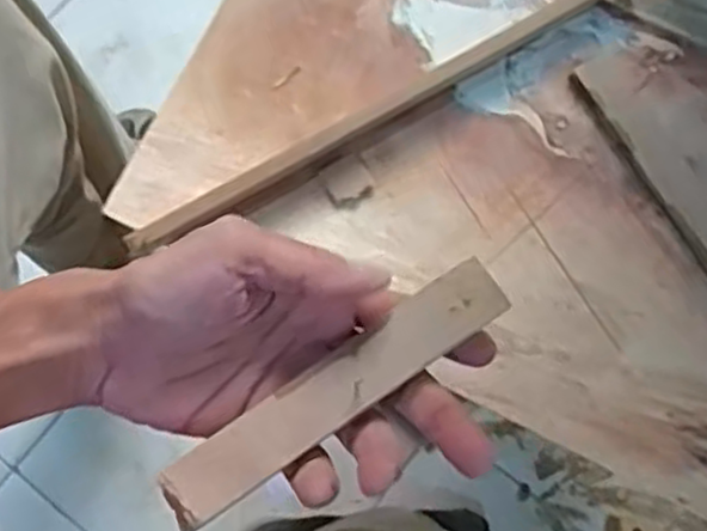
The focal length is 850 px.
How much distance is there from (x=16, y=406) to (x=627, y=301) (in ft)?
1.040

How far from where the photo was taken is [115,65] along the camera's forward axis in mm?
912

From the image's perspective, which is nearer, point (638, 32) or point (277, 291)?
point (277, 291)

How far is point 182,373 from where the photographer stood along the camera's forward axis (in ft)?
1.018

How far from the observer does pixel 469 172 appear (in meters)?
0.477

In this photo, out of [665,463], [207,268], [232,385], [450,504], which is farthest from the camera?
[450,504]

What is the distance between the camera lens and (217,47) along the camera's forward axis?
1.566 ft

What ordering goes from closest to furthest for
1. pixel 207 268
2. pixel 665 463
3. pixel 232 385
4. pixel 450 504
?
1. pixel 207 268
2. pixel 232 385
3. pixel 665 463
4. pixel 450 504

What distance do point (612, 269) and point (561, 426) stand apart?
89 mm

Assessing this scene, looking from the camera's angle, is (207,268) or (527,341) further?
(527,341)

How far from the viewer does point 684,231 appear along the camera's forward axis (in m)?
0.475

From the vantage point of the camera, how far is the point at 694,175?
485 millimetres

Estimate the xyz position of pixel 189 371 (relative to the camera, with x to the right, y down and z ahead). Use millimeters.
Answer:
(-61, 39, 311)

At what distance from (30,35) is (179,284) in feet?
0.691

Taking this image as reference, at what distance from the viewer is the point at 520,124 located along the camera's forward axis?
19.09 inches

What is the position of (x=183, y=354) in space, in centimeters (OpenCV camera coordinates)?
(-6.2, 3.2, 30.7)

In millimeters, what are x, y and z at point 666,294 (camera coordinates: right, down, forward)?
(168, 15, 473)

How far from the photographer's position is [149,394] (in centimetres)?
31.1

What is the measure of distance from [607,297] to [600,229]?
0.038 meters

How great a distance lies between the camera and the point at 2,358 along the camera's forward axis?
0.977 feet

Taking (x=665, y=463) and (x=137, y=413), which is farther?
(x=665, y=463)

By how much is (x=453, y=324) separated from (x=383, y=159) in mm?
175
